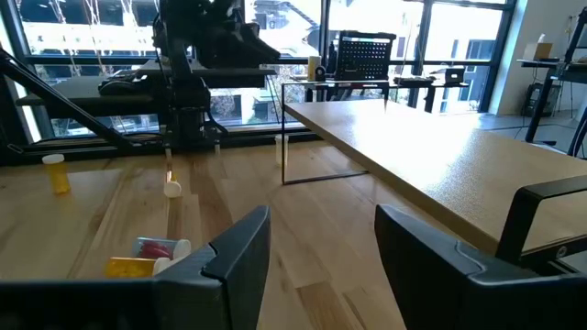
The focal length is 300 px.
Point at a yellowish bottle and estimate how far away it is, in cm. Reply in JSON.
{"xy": [53, 160], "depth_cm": 47.1}
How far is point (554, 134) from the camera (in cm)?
345.9
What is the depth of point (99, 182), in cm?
52.1
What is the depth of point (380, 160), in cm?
25.9
